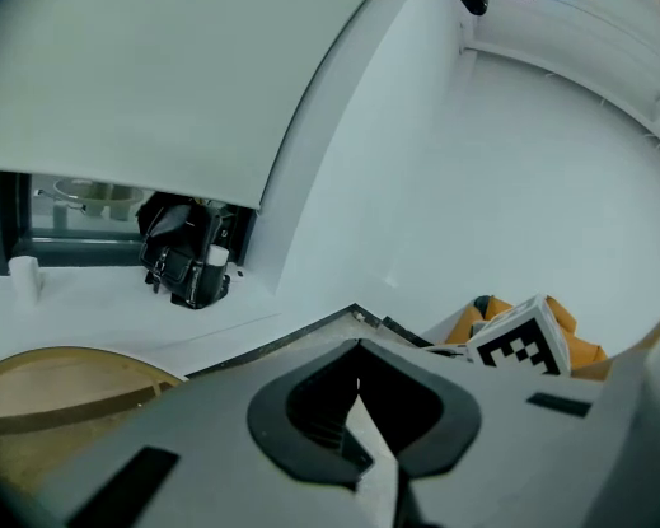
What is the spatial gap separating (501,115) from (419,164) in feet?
2.73

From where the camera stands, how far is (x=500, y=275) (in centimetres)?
105.5

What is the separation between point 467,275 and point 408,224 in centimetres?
58.6

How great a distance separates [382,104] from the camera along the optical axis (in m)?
0.64

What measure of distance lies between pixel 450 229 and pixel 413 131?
0.73 meters

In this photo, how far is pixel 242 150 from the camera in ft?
1.83

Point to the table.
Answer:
(40, 387)

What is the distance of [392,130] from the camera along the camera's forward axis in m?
0.78

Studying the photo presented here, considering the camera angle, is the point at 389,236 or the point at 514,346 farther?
the point at 389,236

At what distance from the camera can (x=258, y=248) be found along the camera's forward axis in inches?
31.06

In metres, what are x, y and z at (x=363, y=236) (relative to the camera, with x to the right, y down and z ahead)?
(0.193, -0.165, 1.110)

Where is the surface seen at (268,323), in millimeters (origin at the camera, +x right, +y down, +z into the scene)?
(-266, 259, 821)

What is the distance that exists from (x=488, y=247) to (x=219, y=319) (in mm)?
1580

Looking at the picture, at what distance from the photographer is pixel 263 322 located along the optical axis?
788 mm

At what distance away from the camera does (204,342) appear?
0.58m

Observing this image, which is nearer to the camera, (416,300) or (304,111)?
(304,111)

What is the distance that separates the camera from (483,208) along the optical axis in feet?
3.52

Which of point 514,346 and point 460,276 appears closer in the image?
point 514,346
